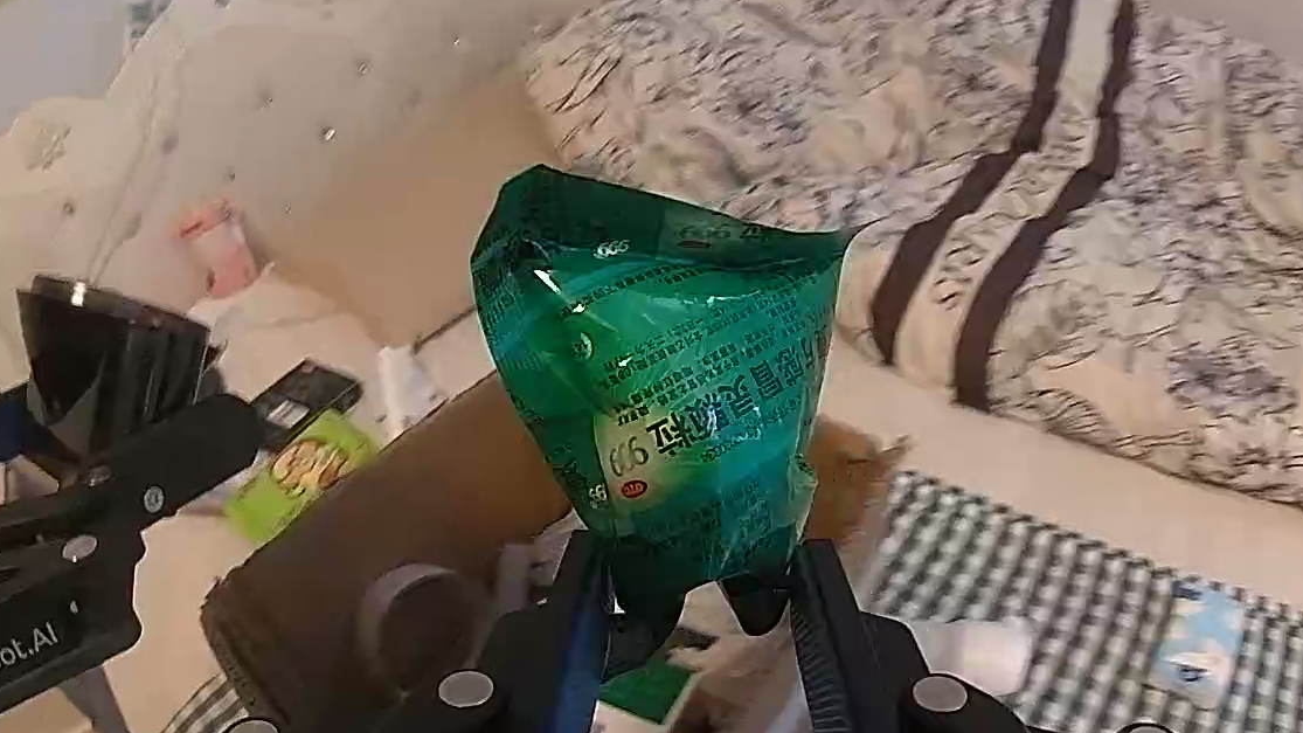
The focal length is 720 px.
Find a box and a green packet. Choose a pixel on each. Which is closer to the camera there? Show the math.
Box: at (465, 457), depth: about 38.9 cm
Green packet: at (659, 336), depth: about 8.7 cm
Comparison: 8.7 < 38.9
Closer: green packet
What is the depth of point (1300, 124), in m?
0.576
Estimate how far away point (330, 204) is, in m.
0.868
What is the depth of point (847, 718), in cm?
7.4
